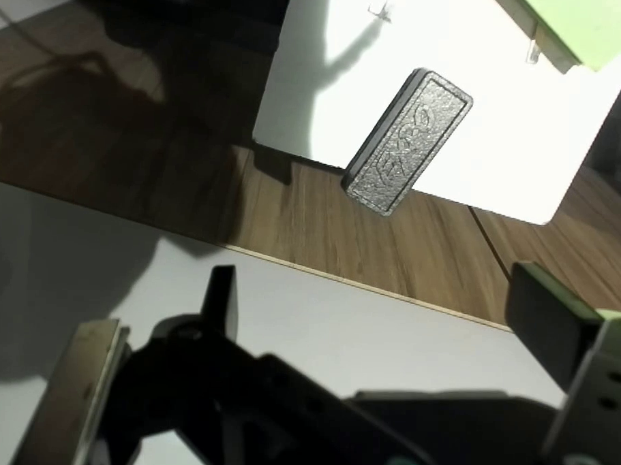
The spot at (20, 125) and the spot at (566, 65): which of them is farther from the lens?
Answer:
the spot at (20, 125)
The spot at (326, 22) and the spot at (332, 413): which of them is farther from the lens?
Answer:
the spot at (326, 22)
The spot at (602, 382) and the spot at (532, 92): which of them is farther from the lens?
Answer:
the spot at (532, 92)
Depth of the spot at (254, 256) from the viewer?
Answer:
24.3 inches
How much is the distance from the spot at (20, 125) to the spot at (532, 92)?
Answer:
25.1 inches
